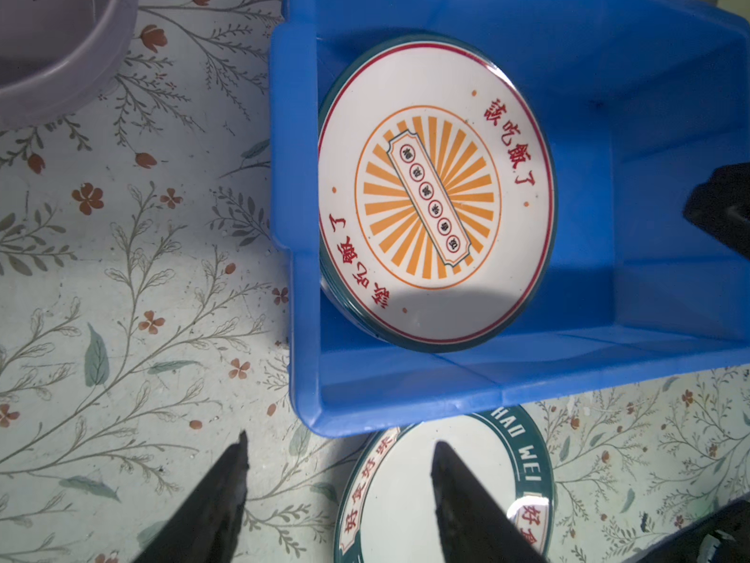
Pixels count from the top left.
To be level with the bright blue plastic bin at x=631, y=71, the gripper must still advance 0.25 meters.
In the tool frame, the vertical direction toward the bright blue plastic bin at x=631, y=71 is up.
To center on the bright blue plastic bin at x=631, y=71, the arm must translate right.
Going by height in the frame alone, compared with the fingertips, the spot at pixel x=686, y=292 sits higher.
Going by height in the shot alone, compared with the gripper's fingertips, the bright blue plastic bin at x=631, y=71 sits higher.
